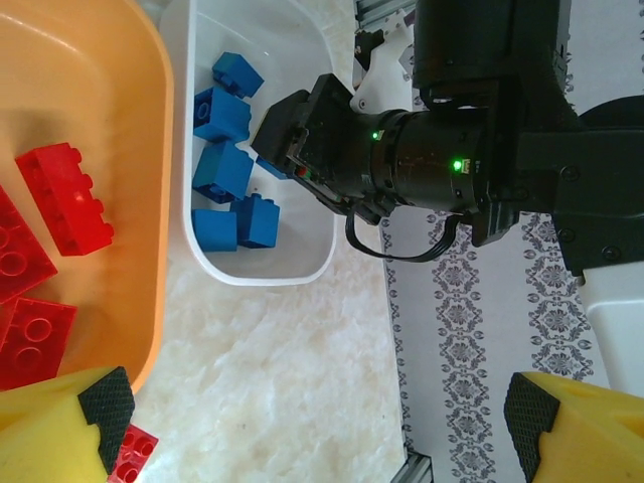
Relative to my gripper, is the white tub near column 262, row 278 on the left or the right? Reply in plain English. Answer: Left for the white tub near column 262, row 278.
Say the depth of the blue bricks near column 220, row 166. Reply in plain English. Answer: Maybe 0.311 meters.
Relative to where the hand is now, is the red bricks near column 65, row 196 left or right? Reply in plain English. Answer: Looks like left.
Which direction and how far sideways to align the fingertips with the blue bricks near column 220, row 166? Reply in plain English. Answer: It comes to 0.077 meters to the left.
What is the remaining forward travel for the fingers to reach the white tub near column 262, row 278? Reply in plain English. Answer: About 0.188 meters.
